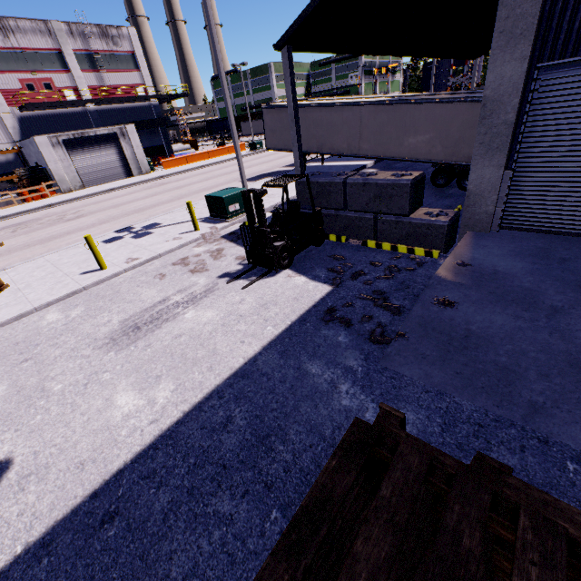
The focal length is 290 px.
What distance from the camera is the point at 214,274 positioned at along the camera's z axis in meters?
8.56

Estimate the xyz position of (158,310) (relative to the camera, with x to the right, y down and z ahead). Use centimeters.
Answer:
(-330, 49, 727)

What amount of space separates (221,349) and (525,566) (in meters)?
5.03

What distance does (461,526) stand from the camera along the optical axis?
139 cm

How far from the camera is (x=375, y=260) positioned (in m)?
7.93

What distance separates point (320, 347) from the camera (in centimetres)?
534

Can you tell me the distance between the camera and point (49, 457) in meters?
4.17

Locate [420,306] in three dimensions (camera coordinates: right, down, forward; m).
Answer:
(2.50, 0.31, 5.59)

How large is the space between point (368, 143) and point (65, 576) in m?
19.0

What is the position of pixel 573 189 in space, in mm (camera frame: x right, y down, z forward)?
(6270, -2244, 6441)

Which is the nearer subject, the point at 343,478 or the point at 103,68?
the point at 343,478

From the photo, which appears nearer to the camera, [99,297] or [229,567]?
[229,567]

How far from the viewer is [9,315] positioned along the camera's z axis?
7.79 m

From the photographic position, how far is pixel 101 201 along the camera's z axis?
22656 mm

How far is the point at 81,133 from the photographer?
90.3 feet

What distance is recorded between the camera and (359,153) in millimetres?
17281

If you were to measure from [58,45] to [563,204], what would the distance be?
45.6 meters

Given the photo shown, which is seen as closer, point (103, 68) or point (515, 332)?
point (515, 332)

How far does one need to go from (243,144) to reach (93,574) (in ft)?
149

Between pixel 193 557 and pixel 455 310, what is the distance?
5.20 m

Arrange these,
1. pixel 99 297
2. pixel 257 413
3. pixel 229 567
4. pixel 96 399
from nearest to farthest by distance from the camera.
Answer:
pixel 229 567 → pixel 257 413 → pixel 96 399 → pixel 99 297

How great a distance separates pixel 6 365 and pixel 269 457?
6.26 m

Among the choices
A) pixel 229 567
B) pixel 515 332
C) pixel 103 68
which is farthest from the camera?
pixel 103 68
